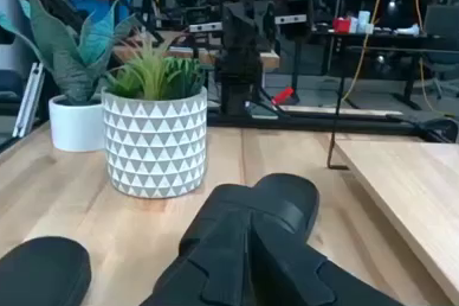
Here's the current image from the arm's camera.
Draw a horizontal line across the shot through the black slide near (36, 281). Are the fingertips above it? yes
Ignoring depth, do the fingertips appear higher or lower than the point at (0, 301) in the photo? higher
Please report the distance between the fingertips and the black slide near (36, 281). approximately 25 cm
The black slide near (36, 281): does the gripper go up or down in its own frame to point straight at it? down
